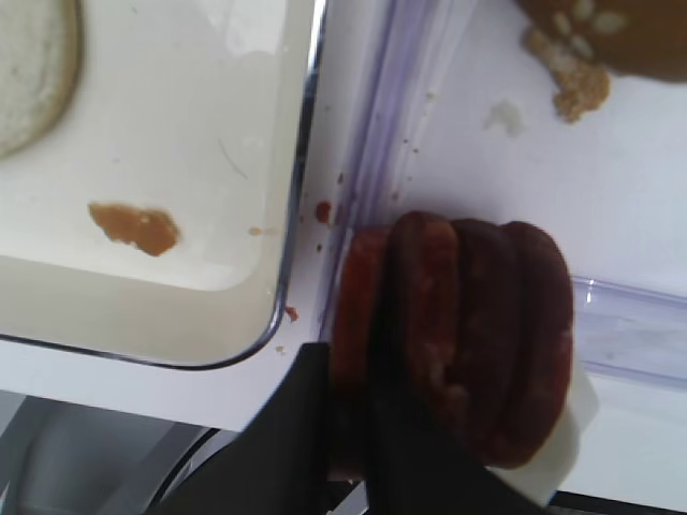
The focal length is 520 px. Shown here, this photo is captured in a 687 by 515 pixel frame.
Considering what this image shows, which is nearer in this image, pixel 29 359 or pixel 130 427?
pixel 29 359

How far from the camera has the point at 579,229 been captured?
5.85 inches

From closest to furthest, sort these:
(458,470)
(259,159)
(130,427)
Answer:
(458,470)
(259,159)
(130,427)

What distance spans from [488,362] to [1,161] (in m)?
0.138

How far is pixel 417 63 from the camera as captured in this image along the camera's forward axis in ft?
0.418

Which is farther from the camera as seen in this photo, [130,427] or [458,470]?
[130,427]

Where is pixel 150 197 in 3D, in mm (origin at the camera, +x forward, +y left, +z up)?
(149, 55, 12)

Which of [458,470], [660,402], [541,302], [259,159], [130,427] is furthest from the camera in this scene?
[130,427]

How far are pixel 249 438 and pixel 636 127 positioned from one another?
117 millimetres

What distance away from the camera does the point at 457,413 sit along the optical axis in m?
0.107

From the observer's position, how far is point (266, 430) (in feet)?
0.270

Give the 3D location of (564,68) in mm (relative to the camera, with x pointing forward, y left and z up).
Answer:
(125, -51, 41)

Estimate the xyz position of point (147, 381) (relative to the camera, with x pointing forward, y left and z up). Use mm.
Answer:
(196, 74, -52)

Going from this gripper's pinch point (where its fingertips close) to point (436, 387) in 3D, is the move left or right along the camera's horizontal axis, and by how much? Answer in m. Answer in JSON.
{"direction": "right", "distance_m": 0.018}

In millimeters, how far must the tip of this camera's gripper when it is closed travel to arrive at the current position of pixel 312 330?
60

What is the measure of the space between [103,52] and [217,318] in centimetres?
7.9

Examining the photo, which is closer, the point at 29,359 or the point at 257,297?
the point at 257,297

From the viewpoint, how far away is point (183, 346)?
0.154 meters

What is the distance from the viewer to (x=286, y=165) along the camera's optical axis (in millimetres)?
141

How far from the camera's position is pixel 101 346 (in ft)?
0.497

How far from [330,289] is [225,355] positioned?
3.8 centimetres

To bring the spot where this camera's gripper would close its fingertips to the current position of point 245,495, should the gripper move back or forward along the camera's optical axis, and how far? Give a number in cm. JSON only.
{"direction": "back", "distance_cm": 5.4}

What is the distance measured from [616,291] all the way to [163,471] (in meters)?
0.289

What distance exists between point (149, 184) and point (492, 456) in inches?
4.39

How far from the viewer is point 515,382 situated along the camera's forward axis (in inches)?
4.21

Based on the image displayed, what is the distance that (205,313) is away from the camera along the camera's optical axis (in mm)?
162

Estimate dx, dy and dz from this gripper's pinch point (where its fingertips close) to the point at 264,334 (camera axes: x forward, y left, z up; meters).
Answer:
(0.024, 0.022, 0.008)
